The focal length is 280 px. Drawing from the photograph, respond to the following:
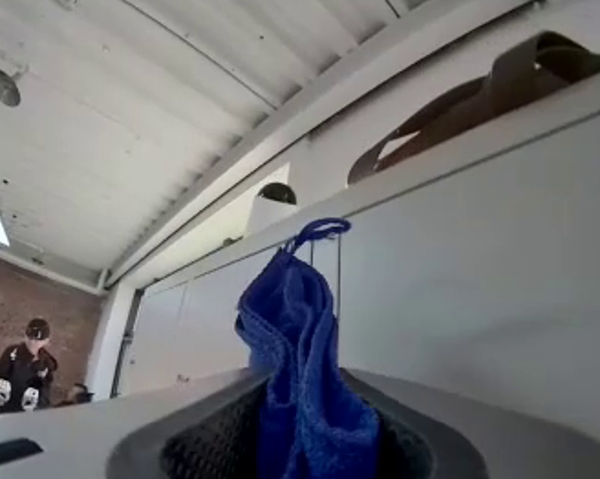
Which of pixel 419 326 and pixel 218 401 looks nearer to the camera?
pixel 218 401

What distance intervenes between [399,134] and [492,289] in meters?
0.17

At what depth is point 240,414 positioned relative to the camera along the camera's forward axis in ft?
0.26

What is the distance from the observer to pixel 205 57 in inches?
44.39

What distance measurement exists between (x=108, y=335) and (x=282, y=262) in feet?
14.15

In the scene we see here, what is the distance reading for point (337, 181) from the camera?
3.338 ft

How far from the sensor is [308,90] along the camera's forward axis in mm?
1217

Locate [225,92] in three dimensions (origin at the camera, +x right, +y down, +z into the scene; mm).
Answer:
(-381, -753, 1299)

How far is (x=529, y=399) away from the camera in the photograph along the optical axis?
9.8cm

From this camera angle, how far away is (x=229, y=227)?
1939mm

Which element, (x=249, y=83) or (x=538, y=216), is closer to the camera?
(x=538, y=216)

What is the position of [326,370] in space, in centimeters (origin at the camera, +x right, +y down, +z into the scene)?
(0.9, 4.7, 9.4)

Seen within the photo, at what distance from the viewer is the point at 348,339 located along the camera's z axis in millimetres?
189

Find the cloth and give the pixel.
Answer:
(302, 410)

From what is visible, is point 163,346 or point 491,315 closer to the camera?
point 491,315

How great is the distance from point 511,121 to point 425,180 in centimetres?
7.5

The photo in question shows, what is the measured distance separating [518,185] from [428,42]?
3.347 ft

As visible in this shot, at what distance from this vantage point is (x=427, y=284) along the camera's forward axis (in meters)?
0.16
